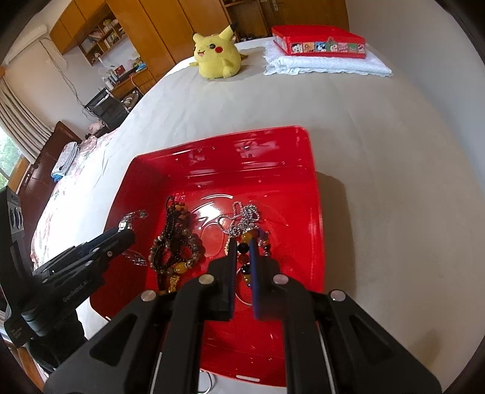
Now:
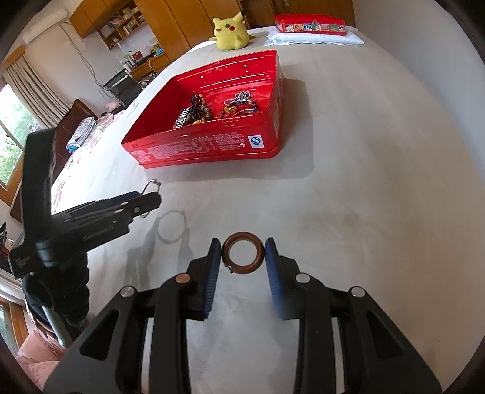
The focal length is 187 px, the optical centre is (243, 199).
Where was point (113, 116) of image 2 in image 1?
[96, 140]
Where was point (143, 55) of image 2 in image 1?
[126, 70]
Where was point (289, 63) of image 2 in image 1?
[313, 124]
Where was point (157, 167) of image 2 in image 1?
hidden
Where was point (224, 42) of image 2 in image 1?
[208, 69]
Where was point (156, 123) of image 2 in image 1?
hidden
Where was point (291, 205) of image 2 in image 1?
out of view
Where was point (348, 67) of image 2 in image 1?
[393, 133]
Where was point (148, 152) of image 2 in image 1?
hidden
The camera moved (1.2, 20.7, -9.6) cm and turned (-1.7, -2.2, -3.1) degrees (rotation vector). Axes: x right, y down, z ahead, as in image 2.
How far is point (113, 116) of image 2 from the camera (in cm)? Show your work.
Same point in image 1: (96, 140)
Lens distortion: too large to triangulate
Depth by eye ≈ 170.0 cm
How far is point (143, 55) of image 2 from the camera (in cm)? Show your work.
Same point in image 1: (126, 70)
Lens distortion: too large to triangulate
Depth by eye ≈ 209.9 cm
